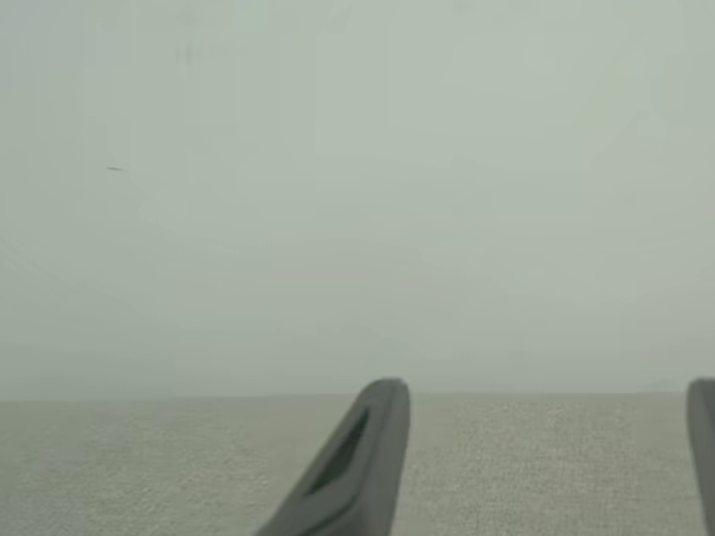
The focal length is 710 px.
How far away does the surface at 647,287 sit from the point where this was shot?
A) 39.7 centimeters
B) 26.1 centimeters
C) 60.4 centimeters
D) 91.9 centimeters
C
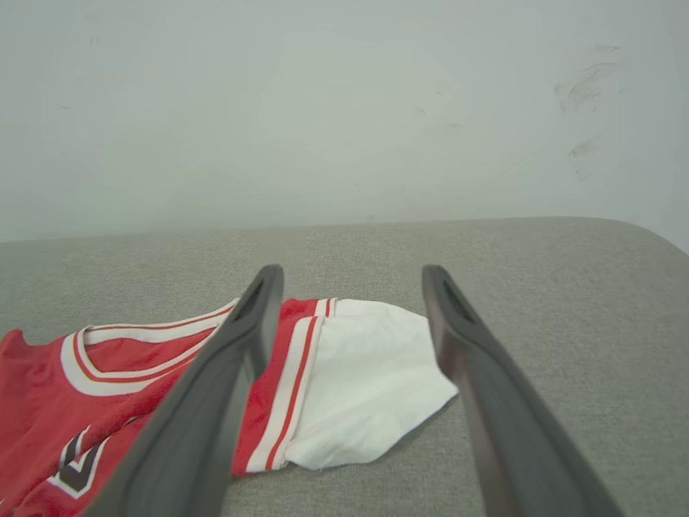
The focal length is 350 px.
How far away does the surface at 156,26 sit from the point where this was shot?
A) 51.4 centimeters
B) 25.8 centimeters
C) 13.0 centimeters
A
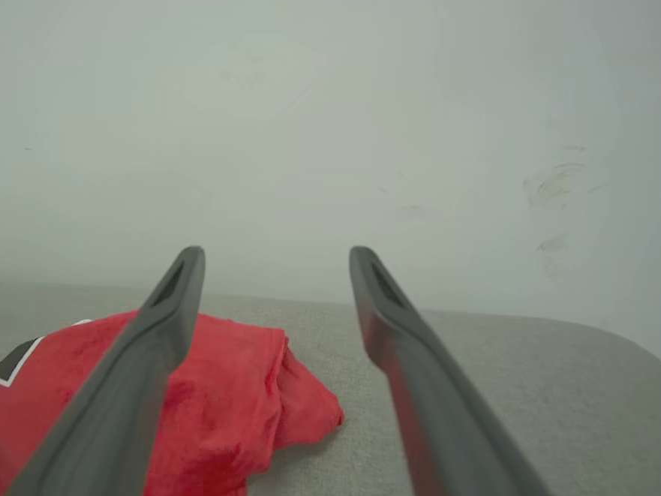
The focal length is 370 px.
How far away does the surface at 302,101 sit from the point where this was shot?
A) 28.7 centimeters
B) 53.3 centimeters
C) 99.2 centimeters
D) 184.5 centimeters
B
